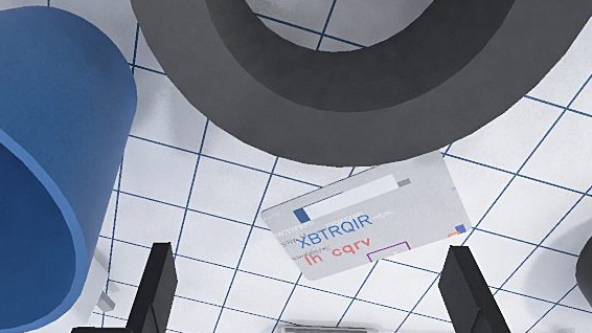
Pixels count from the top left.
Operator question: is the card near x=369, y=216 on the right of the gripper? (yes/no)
Yes
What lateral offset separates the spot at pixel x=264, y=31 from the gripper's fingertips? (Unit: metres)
Around 0.016 metres left.
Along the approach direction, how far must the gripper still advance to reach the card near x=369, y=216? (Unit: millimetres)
Around 57 millimetres to go.
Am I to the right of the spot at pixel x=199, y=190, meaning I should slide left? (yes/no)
Yes
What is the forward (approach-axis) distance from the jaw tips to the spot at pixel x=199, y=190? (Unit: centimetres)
Close to 6.1 centimetres.
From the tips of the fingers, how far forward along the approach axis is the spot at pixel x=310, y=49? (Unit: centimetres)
Around 5.8 centimetres forward.
